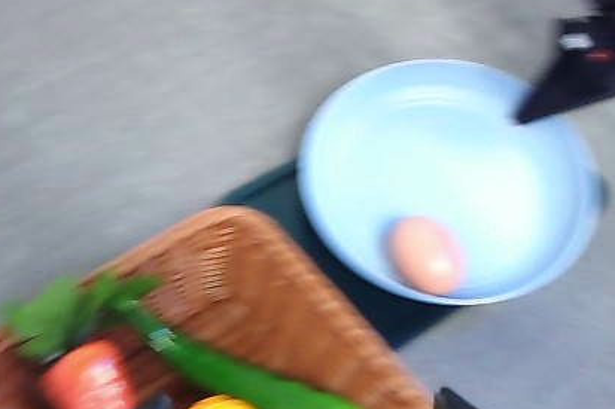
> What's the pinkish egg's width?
Maybe 43 millimeters.
